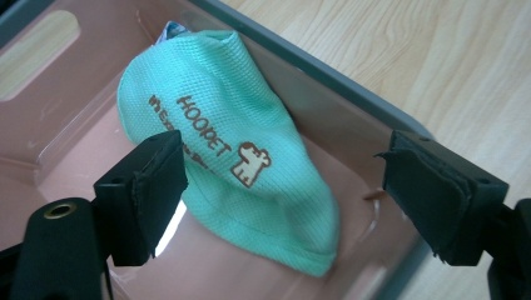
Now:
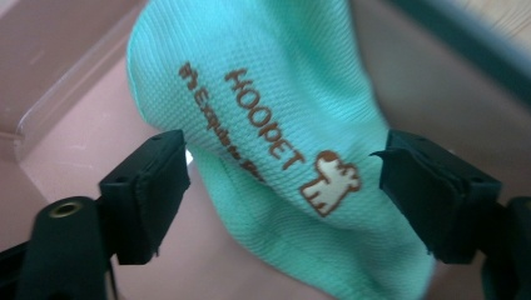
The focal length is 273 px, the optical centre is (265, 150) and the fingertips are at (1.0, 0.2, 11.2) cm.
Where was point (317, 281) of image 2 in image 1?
[261, 250]
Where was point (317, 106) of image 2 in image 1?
[244, 117]
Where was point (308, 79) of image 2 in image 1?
[239, 101]
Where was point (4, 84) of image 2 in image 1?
[31, 126]
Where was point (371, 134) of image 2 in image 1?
[282, 131]
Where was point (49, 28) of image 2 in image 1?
[64, 86]
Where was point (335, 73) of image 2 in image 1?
[251, 94]
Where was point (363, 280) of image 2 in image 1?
[288, 240]
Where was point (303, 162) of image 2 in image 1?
[230, 150]
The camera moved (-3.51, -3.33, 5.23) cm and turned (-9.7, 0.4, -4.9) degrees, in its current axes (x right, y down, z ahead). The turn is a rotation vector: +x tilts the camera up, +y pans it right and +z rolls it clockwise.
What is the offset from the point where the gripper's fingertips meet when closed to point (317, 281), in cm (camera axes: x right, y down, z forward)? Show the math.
Same point in image 1: (261, 250)
Lens distortion: small
Without the rotation = (261, 250) rotated by (9.7, -0.4, 4.9) degrees = (253, 200)
Parallax in y = 200 - 281 = -81 px
Pixels from centre = 200 - 150 = 50 px
Depth = (focal length * move down - pixels from centre * move ahead) / parallax = (273 * (-3.33) - 50 * 5.23) / (-81) = (-909.09 - 261.5) / (-81) = -1170.59 / (-81) = 14.5 cm
Right of the camera = (x - centre x) * depth / focal length = (317 - 265) * 14.5 / 273 = 2.8 cm
Down from the camera = (y - centre y) * depth / focal length = (281 - 150) * 14.5 / 273 = 7.0 cm
Offset = (right, down, depth) - fingertips = (2.8, 7.0, 14.5) - (1.0, 0.2, 11.2) = (1.8, 6.8, 3.3) cm
Would the fingertips close on that exact spot? no
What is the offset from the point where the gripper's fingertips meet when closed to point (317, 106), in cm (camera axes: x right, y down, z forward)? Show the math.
Same point in image 1: (244, 117)
Lens distortion: small
Without the rotation = (244, 117) rotated by (9.7, -0.4, 4.9) degrees = (246, 67)
Parallax in x = 246 - 317 = -71 px
Pixels from centre = 246 - 265 = -19 px
Depth = (focal length * move right - pixels from centre * move ahead) / parallax = (273 * (-3.51) - (-19) * 5.23) / (-71) = (-958.23 - (-99.37)) / (-71) = -858.86 / (-71) = 12.1 cm
Right of the camera = (x - centre x) * depth / focal length = (317 - 265) * 12.1 / 273 = 2.3 cm
Down from the camera = (y - centre y) * depth / focal length = (106 - 150) * 12.1 / 273 = -2.0 cm
Offset = (right, down, depth) - fingertips = (2.3, -2.0, 12.1) - (1.0, 0.2, 11.2) = (1.3, -2.2, 0.9) cm
Would the fingertips close on that exact spot? no
